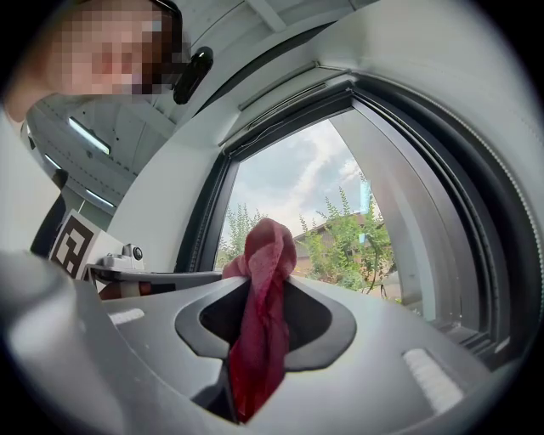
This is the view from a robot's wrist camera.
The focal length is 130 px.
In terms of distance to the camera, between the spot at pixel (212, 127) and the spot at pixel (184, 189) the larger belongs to the spot at pixel (212, 127).
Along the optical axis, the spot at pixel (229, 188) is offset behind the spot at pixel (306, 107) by 0.176 m.
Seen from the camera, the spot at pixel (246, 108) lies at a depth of 0.915 m.
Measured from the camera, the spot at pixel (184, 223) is 0.423 m away.
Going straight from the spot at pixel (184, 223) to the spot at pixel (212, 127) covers 0.592 m.
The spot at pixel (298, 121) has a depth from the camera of 0.480 m.
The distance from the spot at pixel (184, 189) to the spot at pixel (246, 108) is 0.948 m.
